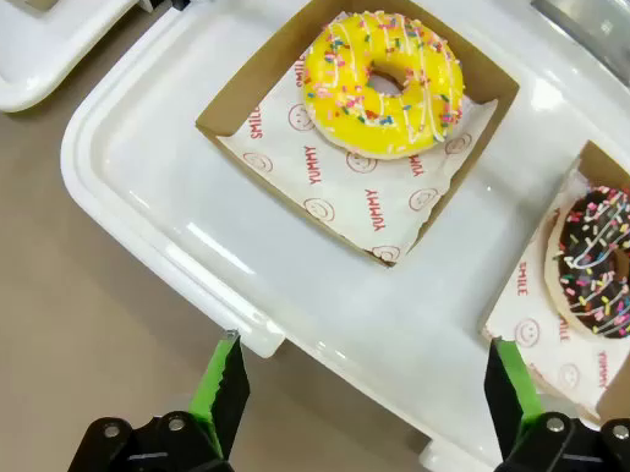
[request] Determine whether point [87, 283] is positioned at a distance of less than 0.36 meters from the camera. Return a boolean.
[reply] true
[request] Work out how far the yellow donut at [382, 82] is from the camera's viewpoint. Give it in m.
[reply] approximately 0.249 meters
